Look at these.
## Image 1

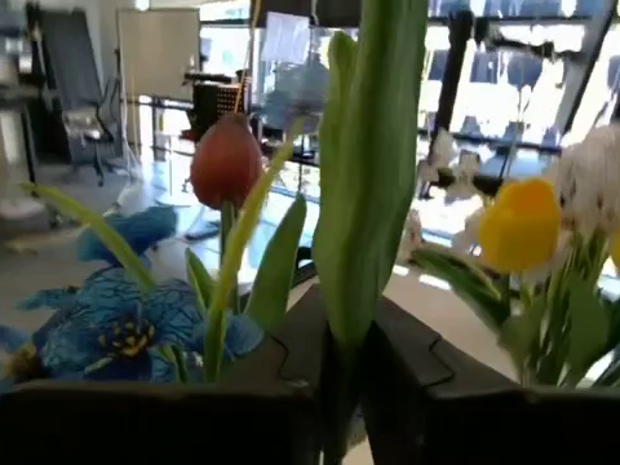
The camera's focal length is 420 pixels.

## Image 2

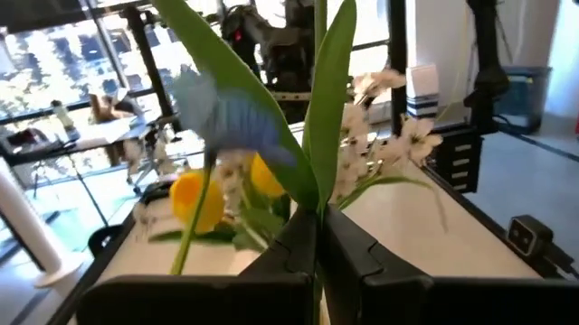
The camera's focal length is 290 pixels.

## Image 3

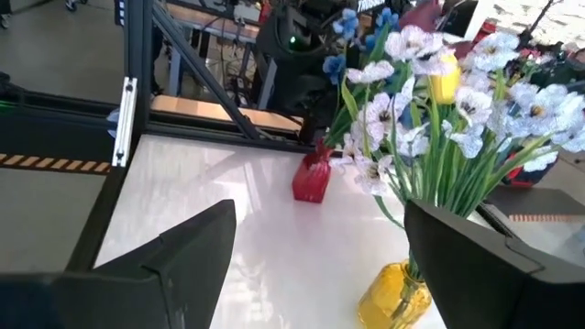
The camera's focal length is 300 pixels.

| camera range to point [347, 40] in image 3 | 445 mm |
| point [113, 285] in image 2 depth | 35 mm |
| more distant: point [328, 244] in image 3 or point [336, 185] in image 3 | point [336, 185] in image 3 |
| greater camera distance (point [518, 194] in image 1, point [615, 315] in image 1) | point [615, 315] in image 1 |
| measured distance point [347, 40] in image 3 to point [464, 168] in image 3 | 267 mm |
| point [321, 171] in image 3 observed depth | 520 mm |
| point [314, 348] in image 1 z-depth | 71 mm |
